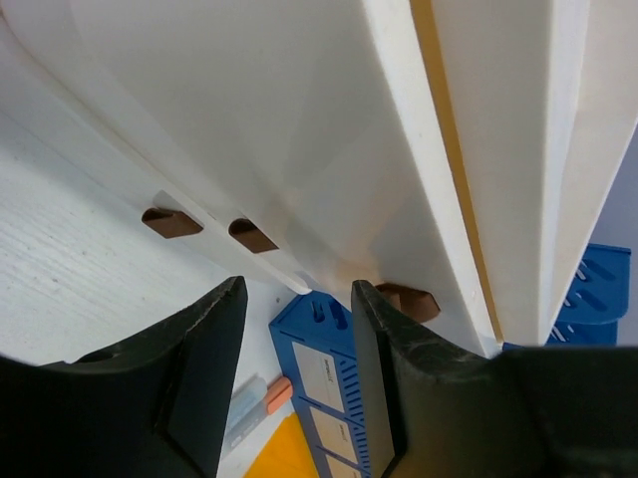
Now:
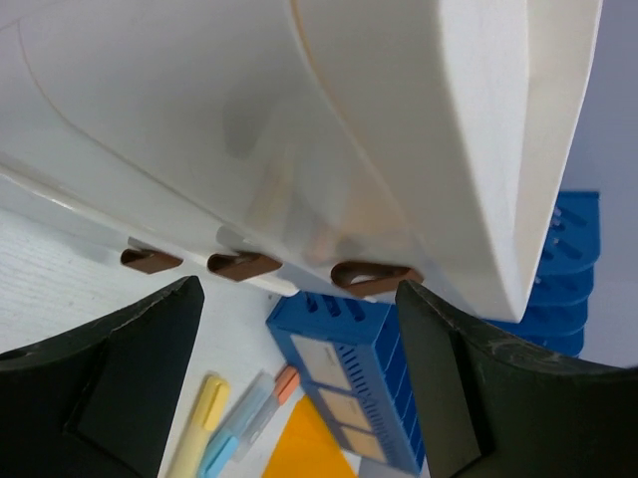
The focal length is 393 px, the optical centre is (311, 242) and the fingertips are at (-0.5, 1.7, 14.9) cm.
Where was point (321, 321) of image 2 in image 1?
[327, 331]
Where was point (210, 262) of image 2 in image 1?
[231, 227]
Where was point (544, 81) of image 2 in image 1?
[590, 118]
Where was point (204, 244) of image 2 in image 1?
[230, 211]
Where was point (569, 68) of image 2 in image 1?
[617, 109]
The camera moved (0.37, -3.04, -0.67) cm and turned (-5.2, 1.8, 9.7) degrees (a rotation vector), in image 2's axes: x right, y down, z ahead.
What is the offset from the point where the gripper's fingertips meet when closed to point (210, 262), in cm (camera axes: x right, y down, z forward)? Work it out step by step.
In image 1: (231, 227)
Lens distortion: small
With the camera's turn undone = (231, 227) rotated by (5.2, -1.8, -9.7) degrees = (213, 206)
Shift in y = 206 - 262 = -56 px
Pixels from centre = 206 - 242 = -36 px
Depth = (focal length · move down - pixels from centre · move ahead) / shift = (393 · (-3.04) - (-36) · (-0.67)) / (-56) = (-1194.72 - 24.12) / (-56) = -1218.84 / (-56) = 21.8 cm
Right of the camera = (x - centre x) · depth / focal length = (210 - 311) · 21.8 / 393 = -5.6 cm
Down from the camera = (y - centre y) · depth / focal length = (262 - 242) · 21.8 / 393 = 1.1 cm
From the fingertips = (right, down, depth) - fingertips = (-5.6, 1.1, 21.8) - (-0.5, 1.7, 14.9) = (-5.1, -0.6, 6.9) cm
Would closing now pinch that exact spot? no
